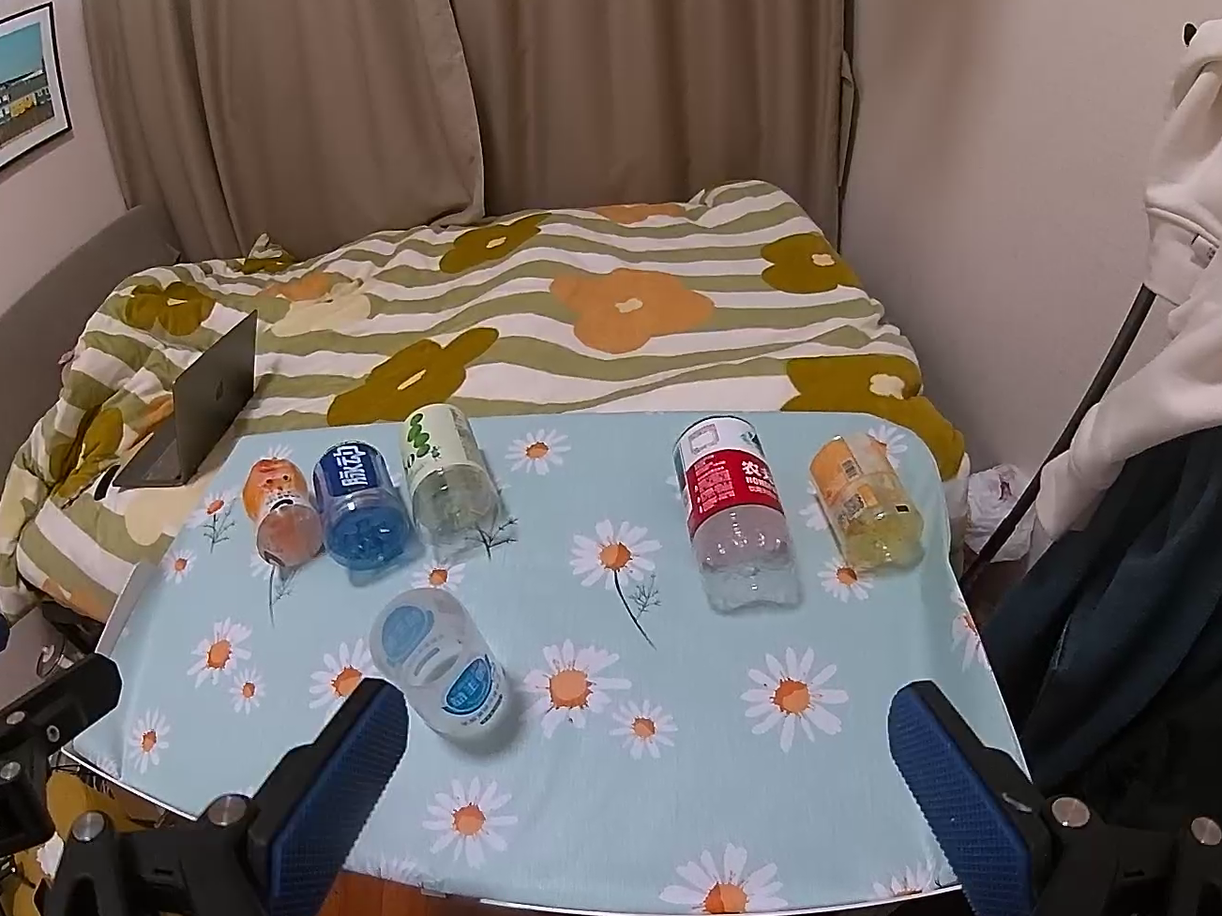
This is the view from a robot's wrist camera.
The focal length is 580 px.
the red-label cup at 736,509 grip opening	6 cm
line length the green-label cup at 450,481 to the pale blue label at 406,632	14 cm
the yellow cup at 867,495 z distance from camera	36 cm
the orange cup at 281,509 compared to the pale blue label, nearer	the pale blue label
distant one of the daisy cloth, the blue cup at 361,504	the blue cup
